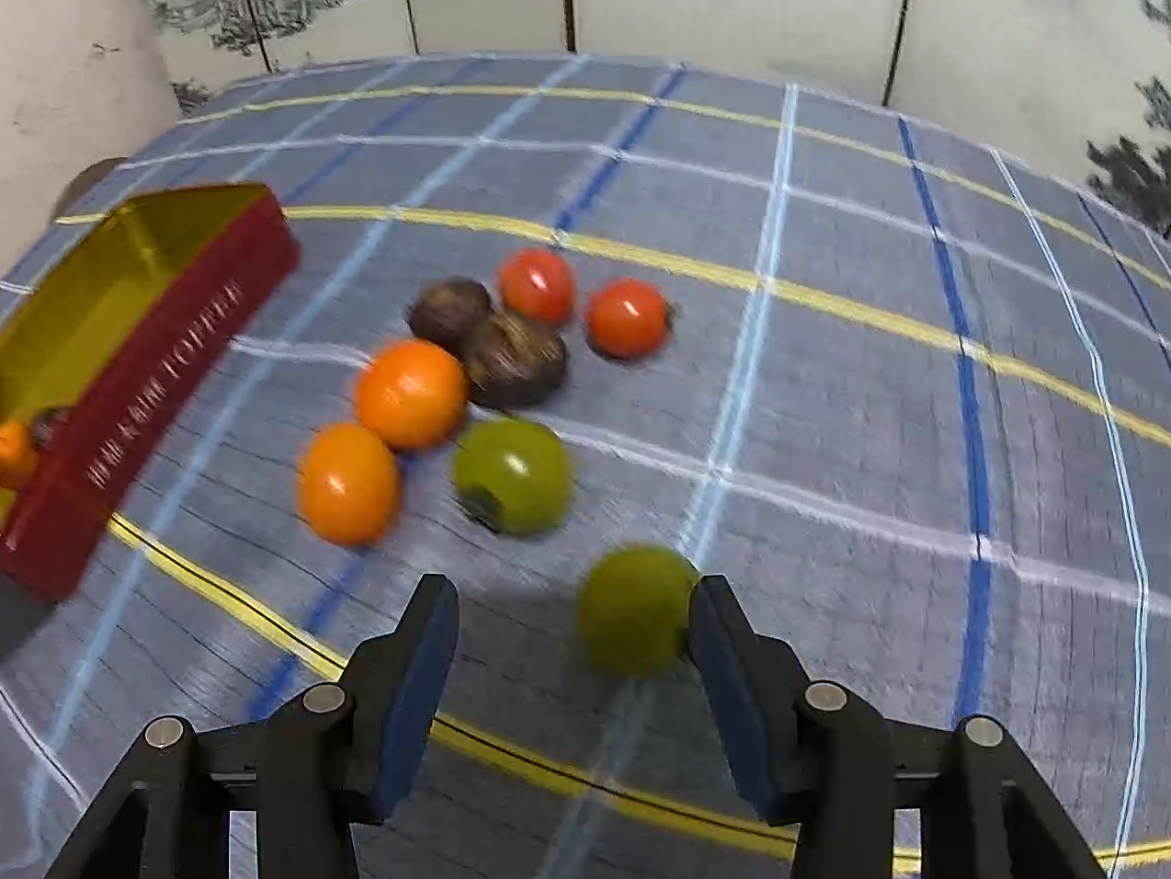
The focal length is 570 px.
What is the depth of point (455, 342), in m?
0.21
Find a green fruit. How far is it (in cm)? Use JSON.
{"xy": [512, 476], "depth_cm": 15.9}
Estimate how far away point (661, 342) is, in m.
0.21
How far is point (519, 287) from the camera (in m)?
0.22
